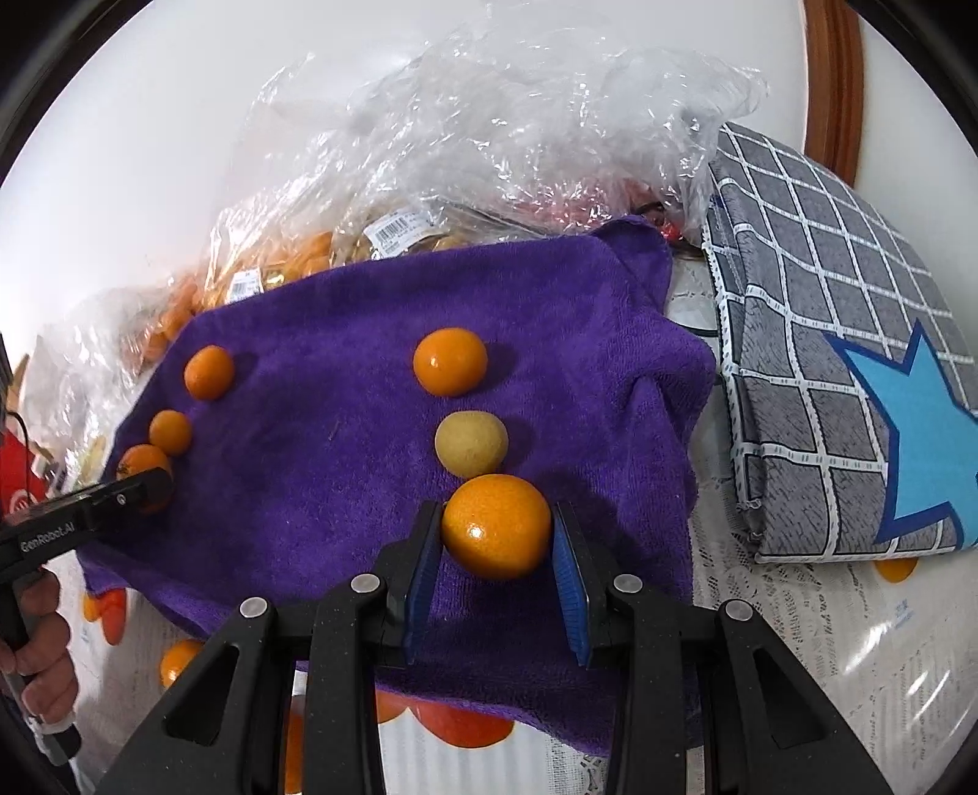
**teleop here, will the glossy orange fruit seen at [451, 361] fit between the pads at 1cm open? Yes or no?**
No.

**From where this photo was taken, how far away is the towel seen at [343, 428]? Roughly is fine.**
Approximately 0.18m.

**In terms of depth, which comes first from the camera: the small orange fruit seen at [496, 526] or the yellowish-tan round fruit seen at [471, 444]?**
It looks like the small orange fruit is nearer.

